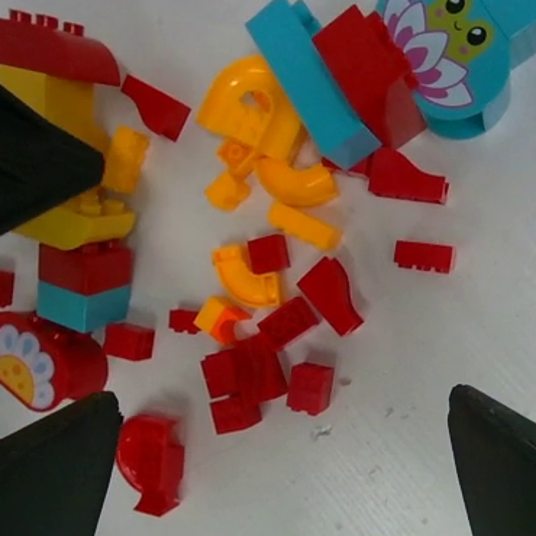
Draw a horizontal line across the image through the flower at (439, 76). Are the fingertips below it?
yes
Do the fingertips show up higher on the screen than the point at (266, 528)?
yes
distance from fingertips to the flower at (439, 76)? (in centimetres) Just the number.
14.3
